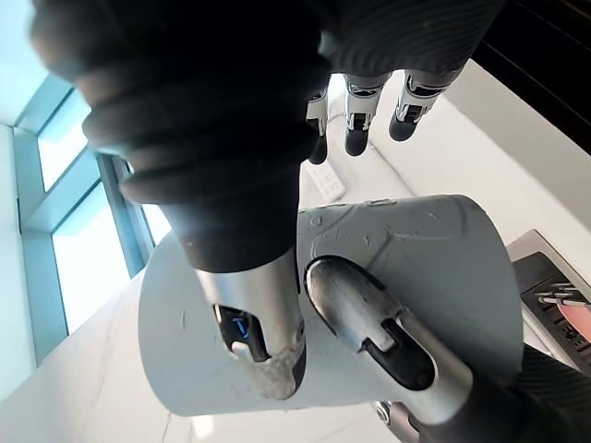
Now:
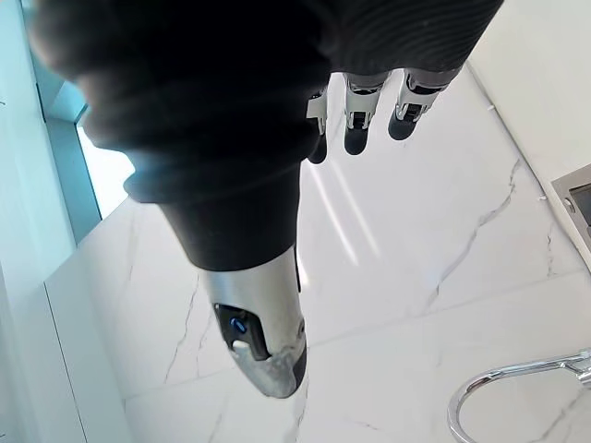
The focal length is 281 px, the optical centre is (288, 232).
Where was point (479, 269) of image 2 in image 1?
hidden
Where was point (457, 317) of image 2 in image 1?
hidden
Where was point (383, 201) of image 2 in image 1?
hidden
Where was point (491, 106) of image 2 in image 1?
hidden
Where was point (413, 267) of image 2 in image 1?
hidden
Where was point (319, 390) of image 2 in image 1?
out of view
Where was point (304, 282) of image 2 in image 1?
hidden
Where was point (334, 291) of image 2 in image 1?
hidden
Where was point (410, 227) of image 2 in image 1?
hidden
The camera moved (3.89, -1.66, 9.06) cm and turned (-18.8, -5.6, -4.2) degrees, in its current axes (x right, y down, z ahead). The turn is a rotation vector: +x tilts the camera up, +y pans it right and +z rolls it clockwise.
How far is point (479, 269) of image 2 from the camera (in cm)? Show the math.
In image 1: hidden, so can't triangulate
Estimated depth ≈ 60.1 cm
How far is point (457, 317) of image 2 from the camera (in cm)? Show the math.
In image 1: hidden, so can't triangulate
Estimated depth ≈ 61.7 cm
